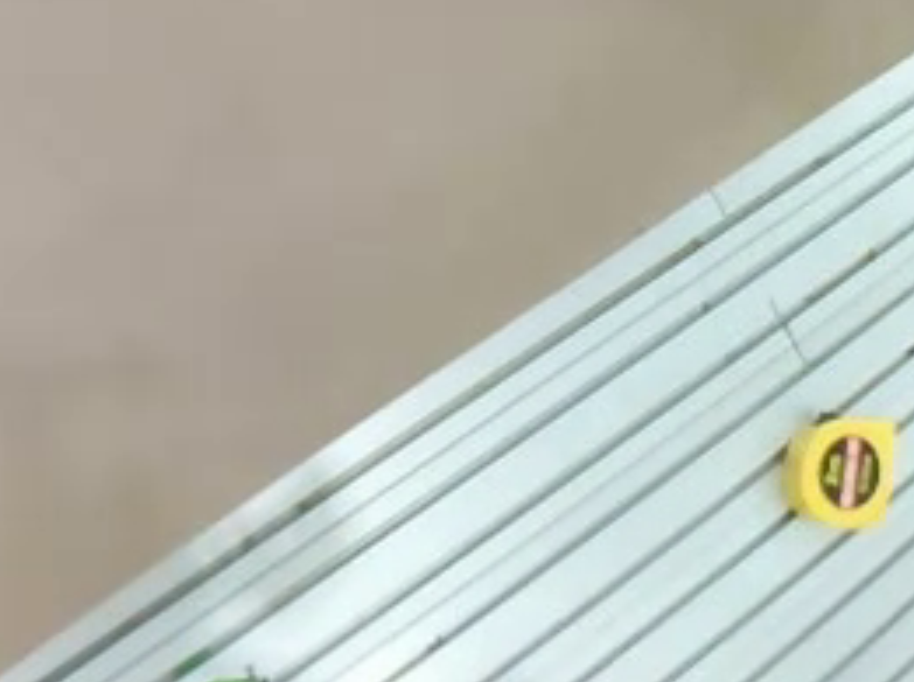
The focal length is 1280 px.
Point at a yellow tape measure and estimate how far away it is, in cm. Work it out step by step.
Location: (842, 466)
Edge pixels: (836, 417), (836, 526)
Size in pixels = 526 - 417 = 109 px
Real size ≈ 5.7 cm
Distance from the camera = focal length × real size / size in pixels = 1280 × 5.7 / 109 = 66.9 cm
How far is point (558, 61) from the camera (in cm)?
47.4
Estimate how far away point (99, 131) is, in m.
0.405
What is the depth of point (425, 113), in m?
0.453
